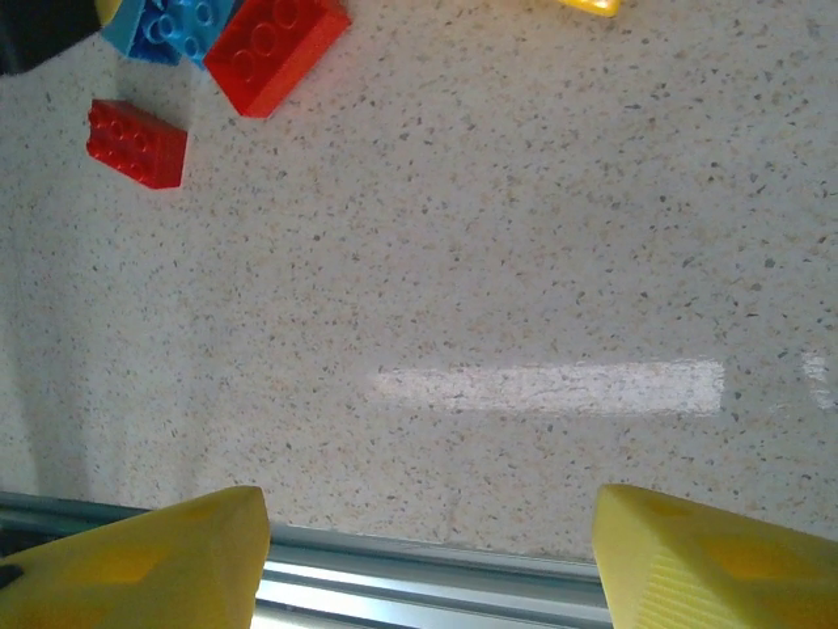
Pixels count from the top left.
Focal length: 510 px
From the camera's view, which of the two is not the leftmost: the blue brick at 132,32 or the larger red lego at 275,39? the larger red lego
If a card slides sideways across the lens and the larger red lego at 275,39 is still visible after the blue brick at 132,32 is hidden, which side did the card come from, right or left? left
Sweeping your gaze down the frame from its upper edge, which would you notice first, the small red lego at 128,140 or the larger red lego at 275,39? the larger red lego
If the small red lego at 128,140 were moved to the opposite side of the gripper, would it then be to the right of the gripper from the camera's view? yes
